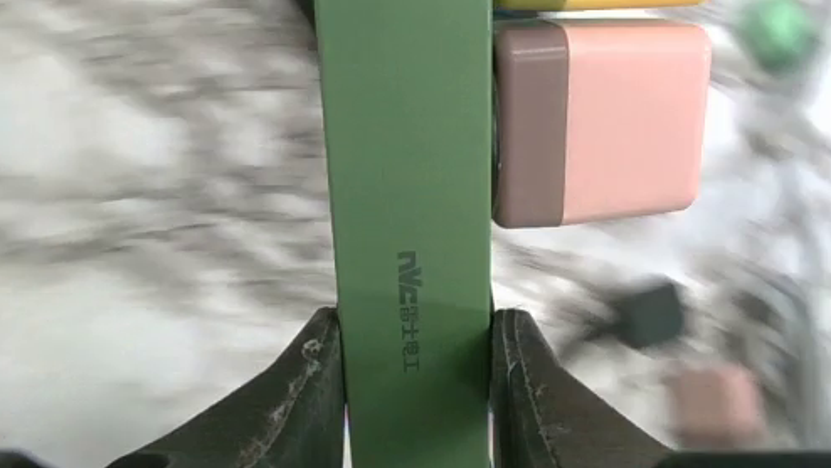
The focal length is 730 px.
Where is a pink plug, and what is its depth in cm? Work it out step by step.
Location: (599, 122)
Edge pixels: (602, 22), (602, 219)
Size in pixels = 219 - 22 = 197 px
Physical size ≈ 4.0 cm
Distance = focal length · physical size / size in pixels = 730 · 4.0 / 197 = 14.8 cm
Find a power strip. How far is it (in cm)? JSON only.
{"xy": [409, 157], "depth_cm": 12.4}
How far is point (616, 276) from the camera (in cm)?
41.4
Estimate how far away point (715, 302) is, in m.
0.463
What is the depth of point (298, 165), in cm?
31.4
